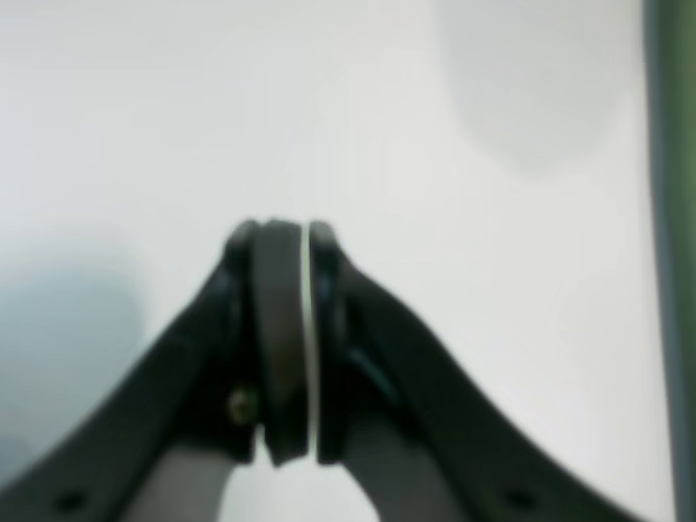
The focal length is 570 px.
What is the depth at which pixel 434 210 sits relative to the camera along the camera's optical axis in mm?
207

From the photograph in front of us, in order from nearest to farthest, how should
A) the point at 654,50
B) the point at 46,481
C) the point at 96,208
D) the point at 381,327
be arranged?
the point at 46,481
the point at 381,327
the point at 96,208
the point at 654,50

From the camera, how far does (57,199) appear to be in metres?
0.177

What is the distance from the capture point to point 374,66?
8.66 inches

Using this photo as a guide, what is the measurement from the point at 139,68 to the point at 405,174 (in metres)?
0.099

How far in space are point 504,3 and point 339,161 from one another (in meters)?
0.102

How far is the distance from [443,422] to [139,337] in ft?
0.416

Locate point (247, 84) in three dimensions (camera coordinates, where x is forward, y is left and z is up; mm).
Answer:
(205, 36, 62)

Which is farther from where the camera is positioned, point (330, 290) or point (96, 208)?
point (96, 208)

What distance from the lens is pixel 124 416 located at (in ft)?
0.221

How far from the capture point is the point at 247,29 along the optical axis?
0.696ft

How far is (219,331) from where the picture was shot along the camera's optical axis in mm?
86

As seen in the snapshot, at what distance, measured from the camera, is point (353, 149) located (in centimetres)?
20.7

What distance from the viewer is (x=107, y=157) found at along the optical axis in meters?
0.185

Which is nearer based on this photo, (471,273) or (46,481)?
(46,481)

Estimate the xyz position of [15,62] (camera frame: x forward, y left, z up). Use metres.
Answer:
(0.187, 0.111, 0.066)

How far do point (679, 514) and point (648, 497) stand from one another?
12 millimetres

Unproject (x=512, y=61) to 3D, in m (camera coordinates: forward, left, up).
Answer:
(0.235, -0.063, 0.077)

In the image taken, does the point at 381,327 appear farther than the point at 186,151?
No

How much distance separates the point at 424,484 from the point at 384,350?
0.067 ft

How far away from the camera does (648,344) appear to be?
210 mm

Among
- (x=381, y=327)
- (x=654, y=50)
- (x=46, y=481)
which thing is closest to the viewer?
(x=46, y=481)

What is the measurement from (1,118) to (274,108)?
90mm
